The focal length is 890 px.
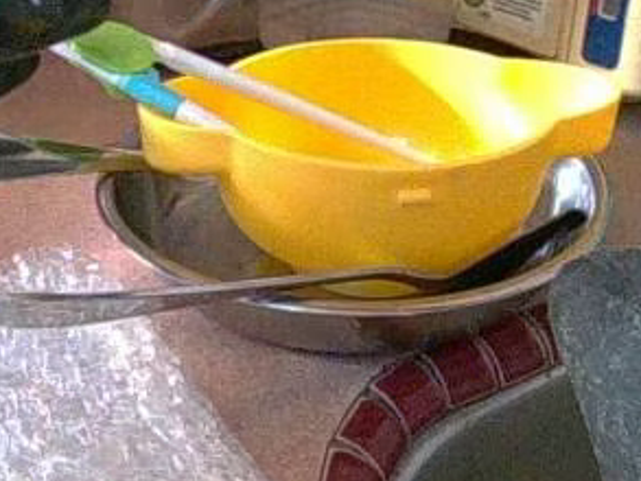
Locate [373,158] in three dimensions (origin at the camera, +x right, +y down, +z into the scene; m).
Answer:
(0.017, -0.028, 0.300)

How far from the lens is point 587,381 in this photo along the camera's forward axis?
9.5 centimetres

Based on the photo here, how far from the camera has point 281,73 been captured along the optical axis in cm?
30.8

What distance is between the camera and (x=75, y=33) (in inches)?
9.59

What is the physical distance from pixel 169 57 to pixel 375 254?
0.09 metres

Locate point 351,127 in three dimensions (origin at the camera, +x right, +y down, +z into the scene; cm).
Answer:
(0.9, -3.7, 28.9)

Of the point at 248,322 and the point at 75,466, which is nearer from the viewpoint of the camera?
the point at 75,466

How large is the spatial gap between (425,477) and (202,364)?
68 mm

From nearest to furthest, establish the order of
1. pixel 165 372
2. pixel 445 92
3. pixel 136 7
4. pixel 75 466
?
pixel 75 466
pixel 165 372
pixel 445 92
pixel 136 7

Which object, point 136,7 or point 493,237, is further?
point 136,7

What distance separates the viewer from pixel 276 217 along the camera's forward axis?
0.25 meters

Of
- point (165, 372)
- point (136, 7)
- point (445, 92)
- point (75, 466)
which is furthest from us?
point (136, 7)

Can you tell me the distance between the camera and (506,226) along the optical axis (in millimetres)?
261

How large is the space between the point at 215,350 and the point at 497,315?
8.1cm

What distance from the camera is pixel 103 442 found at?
0.648 ft

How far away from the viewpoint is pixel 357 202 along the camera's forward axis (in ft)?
0.79

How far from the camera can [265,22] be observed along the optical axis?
0.43 m

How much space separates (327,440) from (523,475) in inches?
3.30

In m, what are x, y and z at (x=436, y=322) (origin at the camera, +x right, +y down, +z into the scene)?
(0.030, 0.022, 0.240)

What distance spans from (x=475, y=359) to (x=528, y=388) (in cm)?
2.0

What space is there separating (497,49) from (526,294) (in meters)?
0.21

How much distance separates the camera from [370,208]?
0.24 meters

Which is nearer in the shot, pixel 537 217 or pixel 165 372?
pixel 165 372
